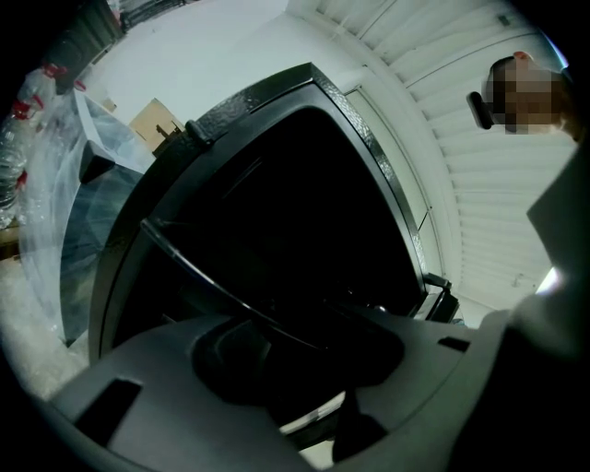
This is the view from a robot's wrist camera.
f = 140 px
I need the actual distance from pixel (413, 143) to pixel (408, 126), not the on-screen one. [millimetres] Somewhere around 194 mm.
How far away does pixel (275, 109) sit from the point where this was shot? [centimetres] Estimated at 7.0 cm.
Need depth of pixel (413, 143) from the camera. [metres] 1.092 m.
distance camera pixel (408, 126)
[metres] It's roughly 0.995 m from the lens.
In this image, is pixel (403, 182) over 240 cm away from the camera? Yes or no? No.
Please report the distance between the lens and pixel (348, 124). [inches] Somewhere near 3.5 in.
